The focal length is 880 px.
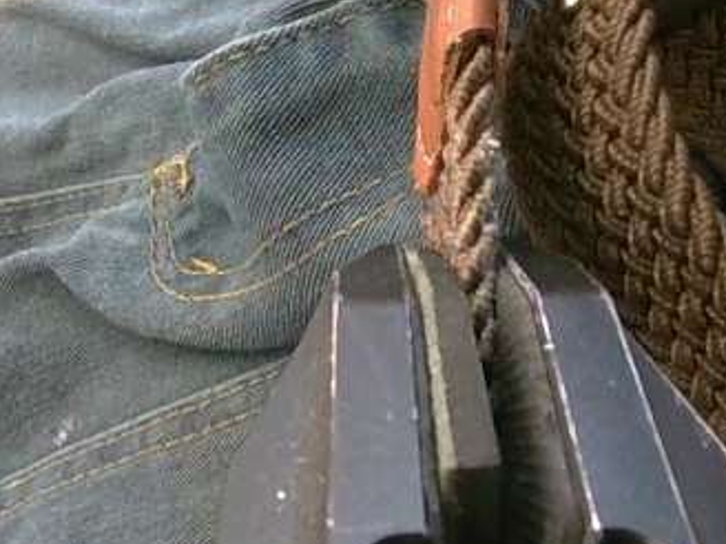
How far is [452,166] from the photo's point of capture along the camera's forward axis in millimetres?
88

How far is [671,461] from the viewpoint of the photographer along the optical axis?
6.2 centimetres

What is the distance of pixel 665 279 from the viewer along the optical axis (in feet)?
0.302

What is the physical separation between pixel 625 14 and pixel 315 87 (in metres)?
0.098

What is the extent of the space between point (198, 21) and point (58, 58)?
2.26 inches

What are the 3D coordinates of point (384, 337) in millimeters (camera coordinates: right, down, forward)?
(2, 5, 70)

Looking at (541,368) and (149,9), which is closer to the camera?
(541,368)

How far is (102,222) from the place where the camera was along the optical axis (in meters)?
0.221

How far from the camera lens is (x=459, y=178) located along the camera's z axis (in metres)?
0.087

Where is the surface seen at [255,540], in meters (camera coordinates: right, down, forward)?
(-0.007, 0.019, 0.061)

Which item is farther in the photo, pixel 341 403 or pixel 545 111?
pixel 545 111

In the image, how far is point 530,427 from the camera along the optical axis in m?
0.068

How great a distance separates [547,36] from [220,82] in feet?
0.352

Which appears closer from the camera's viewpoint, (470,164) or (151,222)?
(470,164)

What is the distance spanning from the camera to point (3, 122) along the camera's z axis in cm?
26.0

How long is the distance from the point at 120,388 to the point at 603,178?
143 mm

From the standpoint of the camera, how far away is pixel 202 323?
0.195 metres

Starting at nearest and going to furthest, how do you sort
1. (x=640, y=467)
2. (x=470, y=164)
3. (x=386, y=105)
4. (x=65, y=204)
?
1. (x=640, y=467)
2. (x=470, y=164)
3. (x=386, y=105)
4. (x=65, y=204)

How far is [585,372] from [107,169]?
0.622 feet

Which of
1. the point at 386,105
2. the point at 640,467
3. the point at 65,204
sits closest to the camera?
the point at 640,467

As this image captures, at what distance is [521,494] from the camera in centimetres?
6.7

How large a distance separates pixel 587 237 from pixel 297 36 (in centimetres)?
11.2

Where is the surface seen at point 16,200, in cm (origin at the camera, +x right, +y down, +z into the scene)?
(-9.6, -2.0, 24.4)
